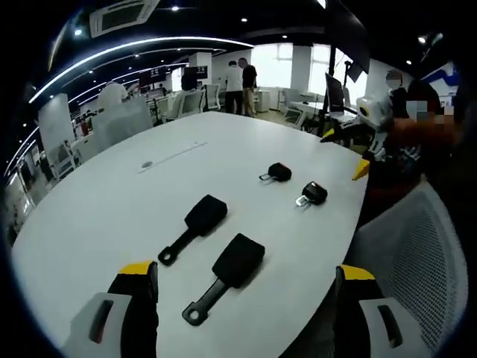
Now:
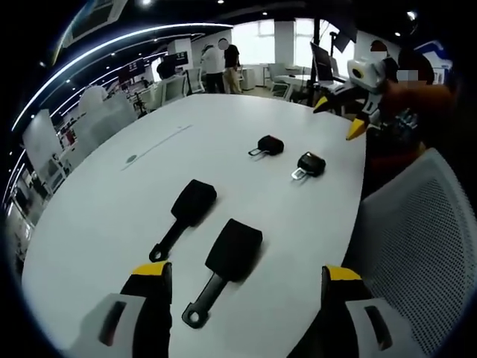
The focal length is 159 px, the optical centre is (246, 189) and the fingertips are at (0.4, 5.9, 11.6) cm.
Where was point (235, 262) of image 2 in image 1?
[238, 270]
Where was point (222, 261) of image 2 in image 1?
[227, 268]
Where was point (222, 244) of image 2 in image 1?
[229, 254]
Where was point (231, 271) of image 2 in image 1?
[234, 278]
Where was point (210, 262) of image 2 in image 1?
[216, 269]
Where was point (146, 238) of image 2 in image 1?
[156, 241]
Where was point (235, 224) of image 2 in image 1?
[243, 238]
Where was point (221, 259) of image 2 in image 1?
[227, 267]
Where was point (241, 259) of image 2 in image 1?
[244, 268]
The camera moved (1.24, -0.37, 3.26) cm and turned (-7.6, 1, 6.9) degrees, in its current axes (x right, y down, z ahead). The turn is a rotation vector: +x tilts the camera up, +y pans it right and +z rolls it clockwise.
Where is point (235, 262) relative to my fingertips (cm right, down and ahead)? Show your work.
Match in image 1: (238, 270)
Lens distortion: too large to triangulate
Depth by eye ≈ 17.4 cm
Right of the camera ≈ -1.3 cm
Down from the camera ≈ 8.6 cm
From the fingertips = (right, down, depth) - fingertips = (-1.3, 8.6, 17.4) - (0.4, 5.9, 11.6) = (-1.7, 2.7, 5.8) cm
Is that point where the fingertips would close? no
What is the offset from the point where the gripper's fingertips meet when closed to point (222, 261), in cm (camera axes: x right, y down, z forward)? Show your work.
Match in image 1: (227, 268)
Lens distortion: too large to triangulate
Depth by eye ≈ 17.6 cm
Right of the camera ≈ -2.9 cm
Down from the camera ≈ 8.6 cm
From the fingertips = (right, down, depth) - fingertips = (-2.9, 8.6, 17.6) - (0.4, 5.9, 11.6) = (-3.3, 2.7, 6.0) cm
Is that point where the fingertips would close? no
